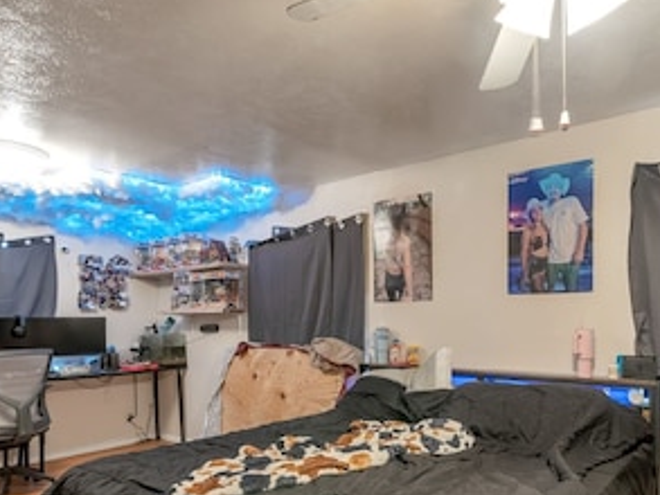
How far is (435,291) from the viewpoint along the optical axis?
3.53 m

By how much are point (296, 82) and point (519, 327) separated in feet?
6.08

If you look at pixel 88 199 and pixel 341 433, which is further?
pixel 88 199

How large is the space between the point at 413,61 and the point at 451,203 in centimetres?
137

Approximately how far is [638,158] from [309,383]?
8.60 feet

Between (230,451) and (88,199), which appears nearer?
(230,451)

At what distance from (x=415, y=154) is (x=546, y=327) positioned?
1414 millimetres

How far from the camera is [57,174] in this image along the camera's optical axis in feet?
12.9

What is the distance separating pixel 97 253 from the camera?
560 centimetres

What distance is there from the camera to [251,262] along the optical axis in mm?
4808

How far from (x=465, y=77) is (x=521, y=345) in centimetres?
157

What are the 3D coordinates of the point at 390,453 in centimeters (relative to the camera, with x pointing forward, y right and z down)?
(213, 27, 89)

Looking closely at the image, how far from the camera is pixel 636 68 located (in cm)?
232

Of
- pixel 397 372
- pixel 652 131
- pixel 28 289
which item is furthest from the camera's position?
pixel 28 289

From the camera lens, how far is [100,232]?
5538 millimetres

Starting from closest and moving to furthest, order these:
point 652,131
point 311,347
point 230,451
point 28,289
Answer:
1. point 230,451
2. point 652,131
3. point 311,347
4. point 28,289

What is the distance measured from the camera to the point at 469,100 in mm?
2690

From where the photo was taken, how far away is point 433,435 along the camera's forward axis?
2359mm

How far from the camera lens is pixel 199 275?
5.17 m

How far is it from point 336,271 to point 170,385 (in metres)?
2.53

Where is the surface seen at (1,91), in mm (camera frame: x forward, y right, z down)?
(2738, -1505, -690)

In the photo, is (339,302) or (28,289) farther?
(28,289)

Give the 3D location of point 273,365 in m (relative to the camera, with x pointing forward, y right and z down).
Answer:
(4.32, -0.44, 1.01)
